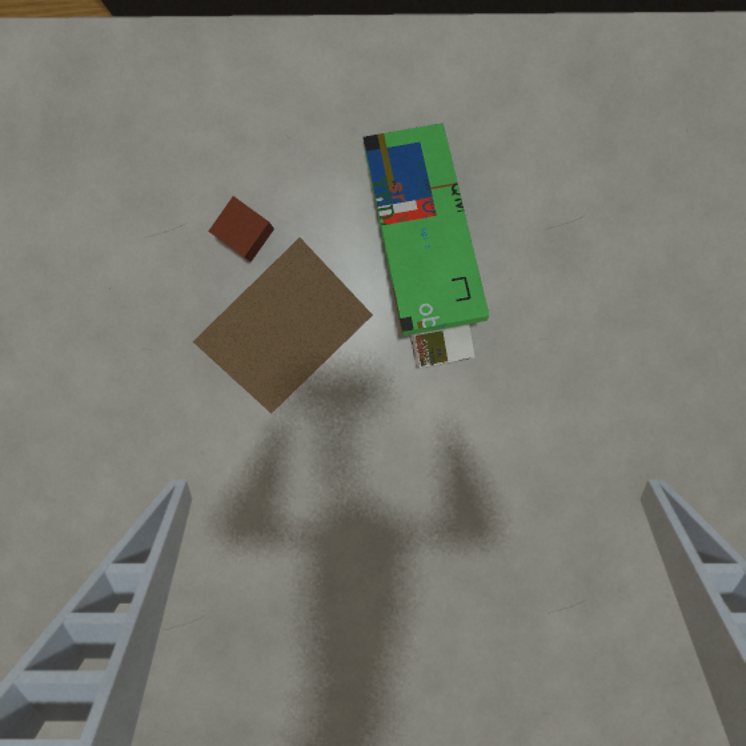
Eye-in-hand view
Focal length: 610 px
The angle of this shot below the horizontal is 86°.
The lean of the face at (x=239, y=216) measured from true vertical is 90°.
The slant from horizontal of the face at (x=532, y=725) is 0°.
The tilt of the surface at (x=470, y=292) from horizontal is 17°.
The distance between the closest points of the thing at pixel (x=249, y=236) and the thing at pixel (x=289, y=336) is 1.6 centimeters.
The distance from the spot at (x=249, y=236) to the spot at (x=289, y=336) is 8.3 centimeters.
